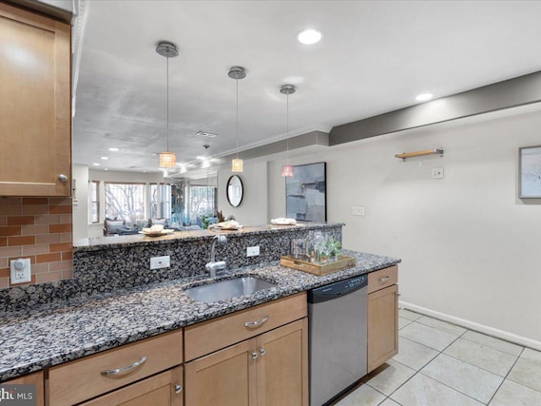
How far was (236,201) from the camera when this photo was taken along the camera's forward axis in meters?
6.26

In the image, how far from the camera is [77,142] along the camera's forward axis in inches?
187

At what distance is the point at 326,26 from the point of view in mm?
1632

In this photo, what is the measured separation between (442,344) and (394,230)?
1.36 m

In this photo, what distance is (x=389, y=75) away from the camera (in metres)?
2.26

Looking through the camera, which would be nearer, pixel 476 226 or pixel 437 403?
pixel 437 403

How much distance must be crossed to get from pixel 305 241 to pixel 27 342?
5.48ft

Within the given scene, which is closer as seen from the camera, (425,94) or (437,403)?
(437,403)

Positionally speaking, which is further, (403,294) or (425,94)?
(403,294)

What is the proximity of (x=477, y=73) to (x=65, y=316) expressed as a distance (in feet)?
10.4

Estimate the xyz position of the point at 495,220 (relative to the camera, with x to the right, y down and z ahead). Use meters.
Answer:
(2.23, 0.17, 2.70)

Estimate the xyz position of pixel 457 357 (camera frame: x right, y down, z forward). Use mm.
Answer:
(1648, 1354, 2404)

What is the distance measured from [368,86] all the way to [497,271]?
2.22m

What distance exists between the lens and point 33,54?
3.75 feet

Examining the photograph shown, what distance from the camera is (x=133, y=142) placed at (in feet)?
15.9

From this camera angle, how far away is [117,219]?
9.05m

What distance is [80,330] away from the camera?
1.10 meters

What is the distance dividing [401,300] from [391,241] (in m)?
0.75

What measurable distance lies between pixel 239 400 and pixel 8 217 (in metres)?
1.42

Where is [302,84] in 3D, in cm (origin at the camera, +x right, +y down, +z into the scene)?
(29, -106, 245)

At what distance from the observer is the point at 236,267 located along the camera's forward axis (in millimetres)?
2096

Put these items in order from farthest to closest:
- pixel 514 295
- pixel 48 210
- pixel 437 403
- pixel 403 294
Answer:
pixel 403 294, pixel 514 295, pixel 437 403, pixel 48 210

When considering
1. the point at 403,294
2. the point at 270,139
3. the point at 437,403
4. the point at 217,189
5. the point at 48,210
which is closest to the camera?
the point at 48,210
